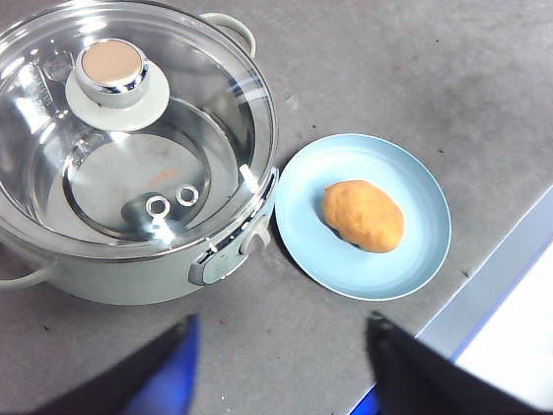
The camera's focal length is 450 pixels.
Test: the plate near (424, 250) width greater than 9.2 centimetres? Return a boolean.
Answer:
True
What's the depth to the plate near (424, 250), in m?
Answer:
0.495 metres
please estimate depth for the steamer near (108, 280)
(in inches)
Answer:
13.3 inches
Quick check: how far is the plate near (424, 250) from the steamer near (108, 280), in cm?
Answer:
32.8 centimetres
